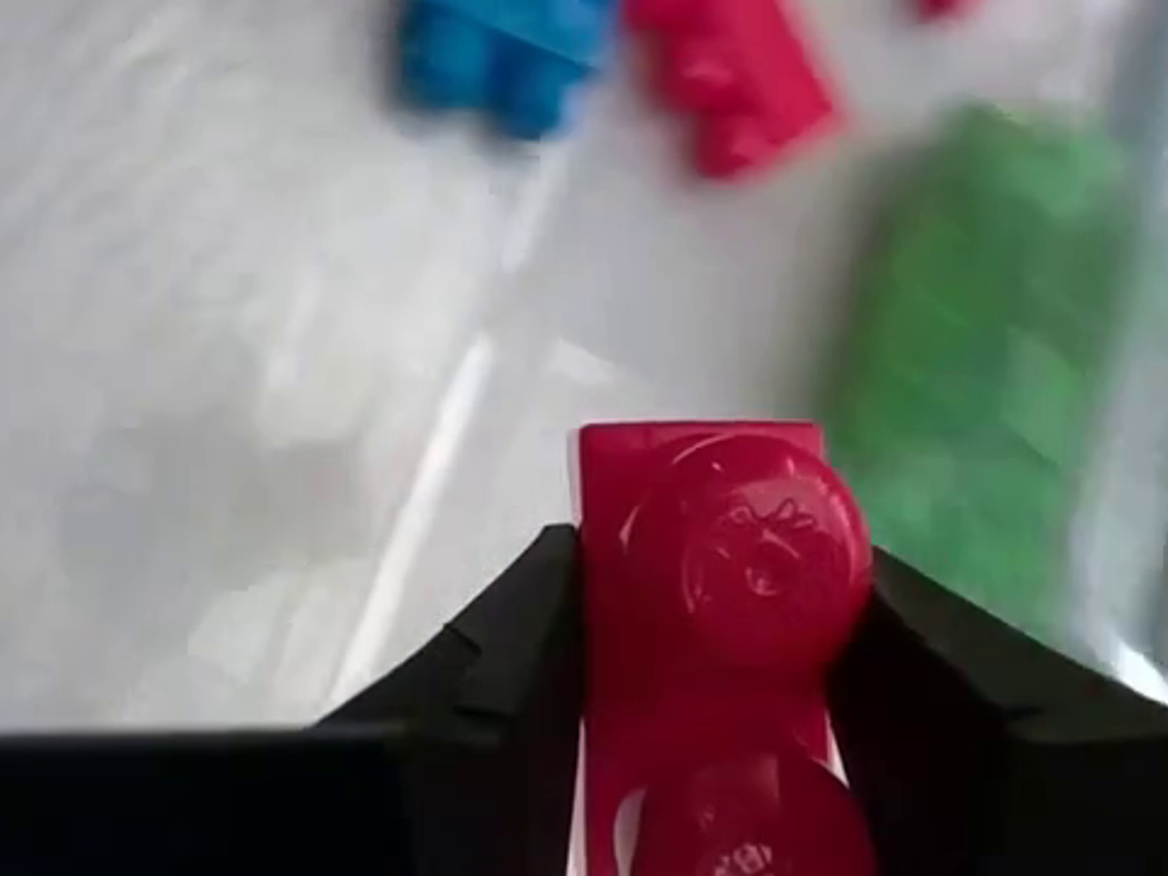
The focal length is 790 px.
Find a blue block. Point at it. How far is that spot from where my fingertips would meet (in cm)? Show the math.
Where the fingertips would meet: at (695, 574), depth ≈ 10.9 cm
Blue block: at (502, 57), depth ≈ 25.5 cm
Ahead = object depth − fingertip depth = 25.5 − 10.9 = 14.6 cm
Right of the fingertips ≈ -4.8 cm
Down from the fingertips ≈ -14.3 cm
Total distance = √(ahead² + right² + down²) = √(14.6² + (-4.8)² + (-14.3)²) = 21.0 cm
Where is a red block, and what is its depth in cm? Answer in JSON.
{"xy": [733, 71], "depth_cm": 29.2}
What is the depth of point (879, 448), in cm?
31.4
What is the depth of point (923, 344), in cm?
31.2
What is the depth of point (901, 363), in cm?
31.3
